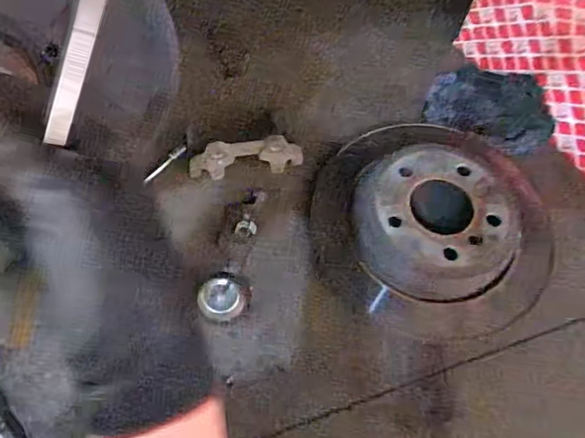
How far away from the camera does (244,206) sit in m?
0.71

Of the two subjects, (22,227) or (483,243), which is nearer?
(22,227)

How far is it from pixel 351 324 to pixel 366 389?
0.07 meters

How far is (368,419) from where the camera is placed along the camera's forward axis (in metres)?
0.63

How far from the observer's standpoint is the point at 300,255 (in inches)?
26.90

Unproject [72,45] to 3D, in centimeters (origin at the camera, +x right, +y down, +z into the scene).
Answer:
(-9.4, -7.5, 21.0)

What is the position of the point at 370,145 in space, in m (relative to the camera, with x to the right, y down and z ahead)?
(0.101, -0.098, 0.708)

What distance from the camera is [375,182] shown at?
672mm

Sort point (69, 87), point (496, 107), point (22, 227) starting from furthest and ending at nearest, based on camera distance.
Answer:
point (496, 107)
point (69, 87)
point (22, 227)

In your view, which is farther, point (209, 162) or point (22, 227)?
point (209, 162)

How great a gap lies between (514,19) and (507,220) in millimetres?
293

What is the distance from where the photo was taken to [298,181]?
0.70 metres

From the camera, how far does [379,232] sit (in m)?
0.64

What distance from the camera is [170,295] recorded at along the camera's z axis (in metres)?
0.21

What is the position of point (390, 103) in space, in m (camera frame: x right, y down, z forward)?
(0.142, -0.173, 0.798)

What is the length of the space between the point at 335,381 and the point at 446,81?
473mm

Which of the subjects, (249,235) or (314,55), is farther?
(314,55)

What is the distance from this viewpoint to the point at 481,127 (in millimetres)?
763

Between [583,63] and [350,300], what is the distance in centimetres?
40.7

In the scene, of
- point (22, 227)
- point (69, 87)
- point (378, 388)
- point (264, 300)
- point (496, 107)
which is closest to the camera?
point (22, 227)

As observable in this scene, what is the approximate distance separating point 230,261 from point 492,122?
41.7 centimetres

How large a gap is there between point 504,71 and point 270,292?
1.527 feet

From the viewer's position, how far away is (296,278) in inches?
26.56
